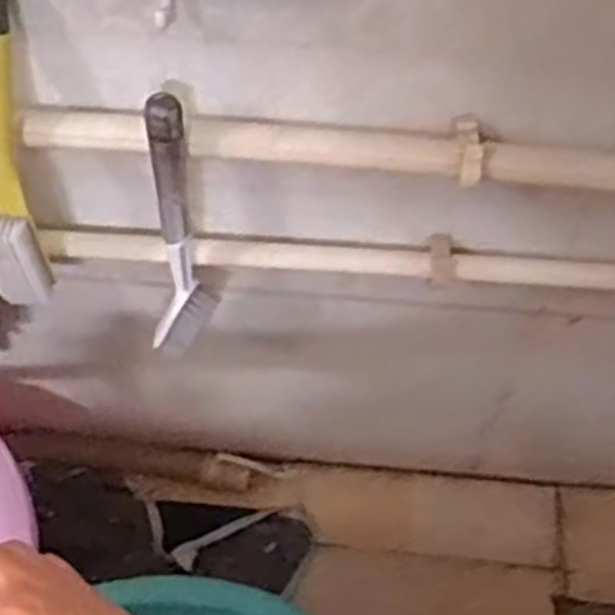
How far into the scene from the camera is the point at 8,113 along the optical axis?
58.4 cm

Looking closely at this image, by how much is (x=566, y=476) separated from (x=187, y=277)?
53.7 centimetres

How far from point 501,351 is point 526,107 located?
292 millimetres

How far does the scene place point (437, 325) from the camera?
2.724 ft

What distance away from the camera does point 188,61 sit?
0.61 metres

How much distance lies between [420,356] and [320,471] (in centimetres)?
19.7

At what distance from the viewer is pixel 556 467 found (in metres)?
1.01

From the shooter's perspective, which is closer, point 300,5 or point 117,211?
point 300,5

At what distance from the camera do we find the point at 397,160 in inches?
24.28

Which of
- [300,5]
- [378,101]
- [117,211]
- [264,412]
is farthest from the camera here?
[264,412]

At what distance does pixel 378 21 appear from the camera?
569mm

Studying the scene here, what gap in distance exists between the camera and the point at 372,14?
0.56m

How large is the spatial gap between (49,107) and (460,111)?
0.900 feet

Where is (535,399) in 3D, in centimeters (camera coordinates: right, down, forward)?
(22.5, 9.2, 92.8)

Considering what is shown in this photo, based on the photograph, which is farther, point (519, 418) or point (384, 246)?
point (519, 418)

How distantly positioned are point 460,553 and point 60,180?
0.59 meters

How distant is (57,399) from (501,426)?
0.47 metres

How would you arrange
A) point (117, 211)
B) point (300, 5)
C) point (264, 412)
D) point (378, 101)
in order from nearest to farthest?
point (300, 5) → point (378, 101) → point (117, 211) → point (264, 412)

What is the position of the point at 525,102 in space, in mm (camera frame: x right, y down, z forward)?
(142, -133, 633)

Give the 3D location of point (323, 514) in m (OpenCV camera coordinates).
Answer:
(0.017, 0.223, 0.988)

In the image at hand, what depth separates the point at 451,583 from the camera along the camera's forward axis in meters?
0.98

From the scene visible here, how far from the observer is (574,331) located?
829mm

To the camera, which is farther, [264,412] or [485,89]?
[264,412]
